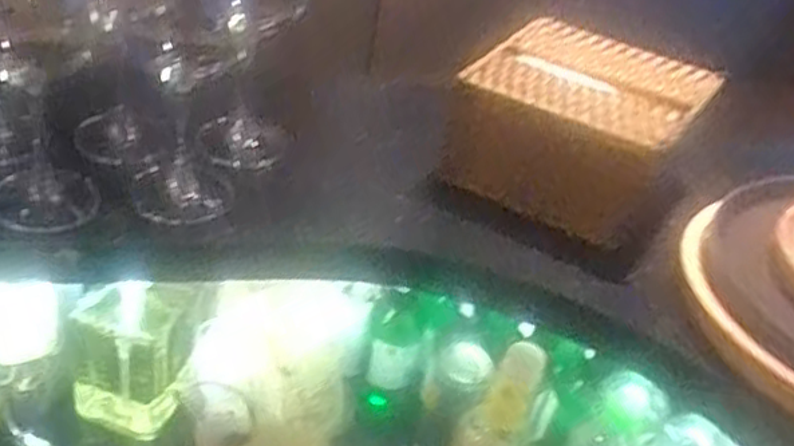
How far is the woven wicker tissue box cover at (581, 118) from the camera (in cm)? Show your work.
Endpoints: (457, 74), (665, 162)
True span ≈ 19.5 cm
Span in pixels = √((665 - 457)² + (162 - 74)²) = 226 px
Focal length ≈ 860 px
Depth = focal length × true span / span in pixels = 860 × 19.5 / 226 = 74.2 cm
